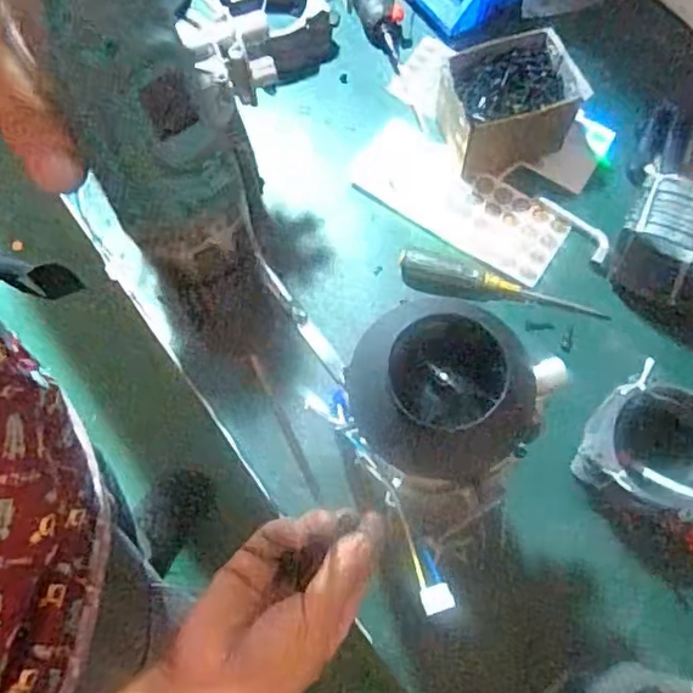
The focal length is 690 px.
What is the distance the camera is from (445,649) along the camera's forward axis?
62.9cm

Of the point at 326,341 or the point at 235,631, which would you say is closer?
the point at 235,631

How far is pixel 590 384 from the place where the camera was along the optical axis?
71.4cm

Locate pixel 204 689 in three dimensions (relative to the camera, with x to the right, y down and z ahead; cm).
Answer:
(-7.5, 18.4, 37.9)

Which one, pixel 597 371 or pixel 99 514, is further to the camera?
pixel 597 371

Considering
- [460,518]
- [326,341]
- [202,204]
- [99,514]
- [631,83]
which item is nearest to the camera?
[202,204]

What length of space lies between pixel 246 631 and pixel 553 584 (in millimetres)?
359

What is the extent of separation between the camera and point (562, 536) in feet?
2.18

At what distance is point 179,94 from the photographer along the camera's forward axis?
0.797ft

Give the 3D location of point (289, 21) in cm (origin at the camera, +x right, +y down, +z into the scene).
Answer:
(-6.5, -39.1, 82.9)

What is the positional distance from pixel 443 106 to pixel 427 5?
172 mm

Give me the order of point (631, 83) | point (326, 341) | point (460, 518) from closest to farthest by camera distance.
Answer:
1. point (460, 518)
2. point (326, 341)
3. point (631, 83)

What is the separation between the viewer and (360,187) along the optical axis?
810 mm

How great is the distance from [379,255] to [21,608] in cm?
52.3

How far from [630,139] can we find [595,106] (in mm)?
58

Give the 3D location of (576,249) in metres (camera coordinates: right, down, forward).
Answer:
(0.262, -0.110, 0.772)

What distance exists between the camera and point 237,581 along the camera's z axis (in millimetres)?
431

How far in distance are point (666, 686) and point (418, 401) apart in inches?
14.63

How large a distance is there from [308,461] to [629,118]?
0.57 meters

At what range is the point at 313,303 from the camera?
770mm

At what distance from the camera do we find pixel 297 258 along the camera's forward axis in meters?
0.79

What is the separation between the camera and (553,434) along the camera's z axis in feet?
2.28

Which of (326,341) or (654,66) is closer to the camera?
(326,341)
